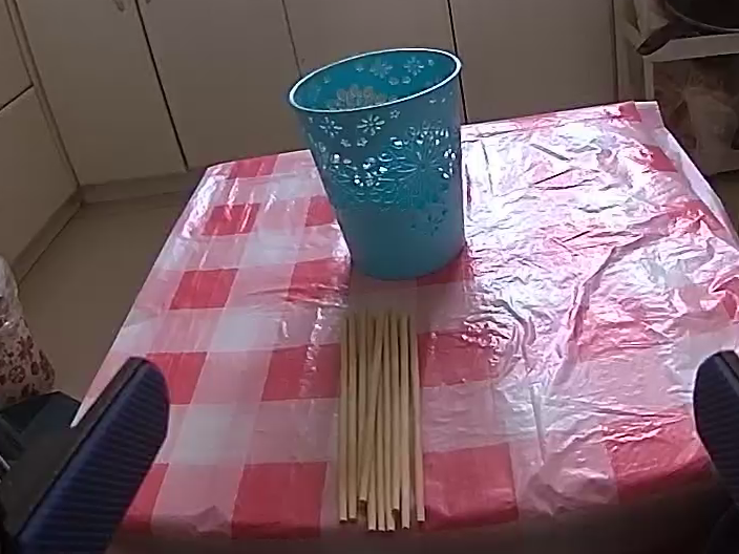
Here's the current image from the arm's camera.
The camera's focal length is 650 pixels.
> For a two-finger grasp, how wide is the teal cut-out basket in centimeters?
In reality, the teal cut-out basket is 10.9 centimeters wide.
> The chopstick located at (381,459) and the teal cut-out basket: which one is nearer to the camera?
Comparing the chopstick located at (381,459) and the teal cut-out basket, the smaller distance from the camera belongs to the chopstick.
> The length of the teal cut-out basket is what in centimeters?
The longest measurement of the teal cut-out basket is around 19.3 centimeters.
